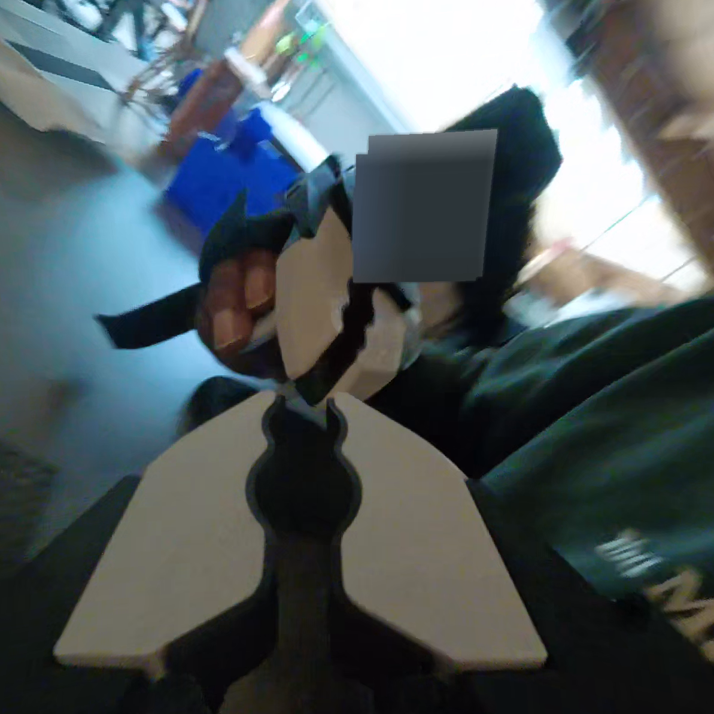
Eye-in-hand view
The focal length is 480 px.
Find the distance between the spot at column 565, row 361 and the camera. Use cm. 36.4
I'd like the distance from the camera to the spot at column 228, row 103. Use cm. 100.4
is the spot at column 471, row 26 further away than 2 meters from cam Yes.
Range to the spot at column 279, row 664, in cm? 21.9
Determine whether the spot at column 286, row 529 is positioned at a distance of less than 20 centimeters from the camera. No.
